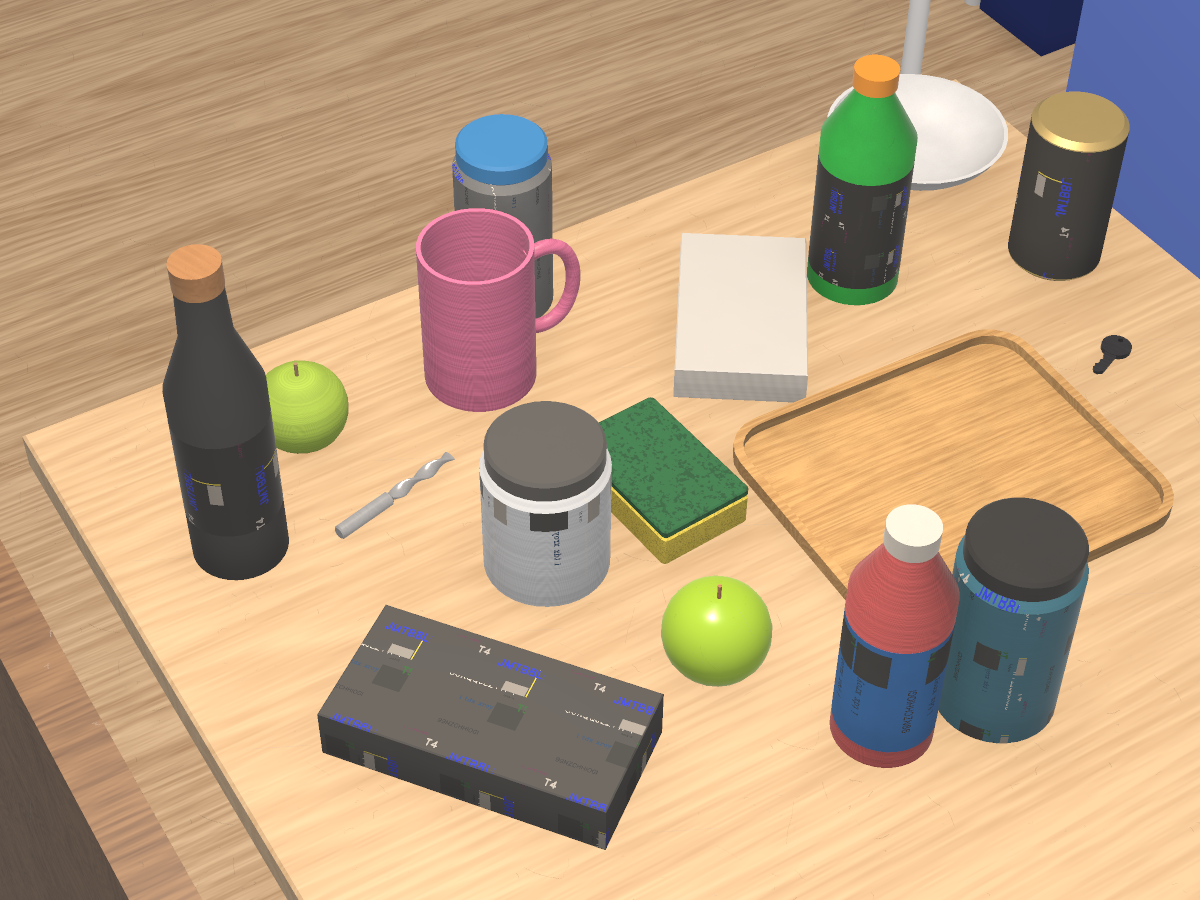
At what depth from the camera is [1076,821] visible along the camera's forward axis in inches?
47.56

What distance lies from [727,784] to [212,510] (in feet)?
1.132

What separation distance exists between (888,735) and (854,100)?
1.450ft

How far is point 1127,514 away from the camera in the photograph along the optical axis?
53.90 inches

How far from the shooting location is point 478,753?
119.2cm

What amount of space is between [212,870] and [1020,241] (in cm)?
115.1

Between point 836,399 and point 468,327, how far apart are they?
0.829 feet

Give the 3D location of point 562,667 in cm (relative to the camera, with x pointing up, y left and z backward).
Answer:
(-12.4, 2.1, -123.5)

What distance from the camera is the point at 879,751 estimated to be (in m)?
1.222

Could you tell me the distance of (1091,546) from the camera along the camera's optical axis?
4.394 ft

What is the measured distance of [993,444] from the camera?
141.2 centimetres

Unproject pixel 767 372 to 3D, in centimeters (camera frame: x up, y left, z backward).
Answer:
(5.1, -11.1, -142.4)

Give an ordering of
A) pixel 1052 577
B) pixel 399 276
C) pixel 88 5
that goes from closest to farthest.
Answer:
pixel 1052 577
pixel 399 276
pixel 88 5

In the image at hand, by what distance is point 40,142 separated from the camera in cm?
308.8

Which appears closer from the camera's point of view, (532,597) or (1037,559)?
(1037,559)

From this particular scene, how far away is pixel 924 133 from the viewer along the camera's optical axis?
64.75 inches

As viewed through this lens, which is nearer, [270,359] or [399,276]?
[270,359]
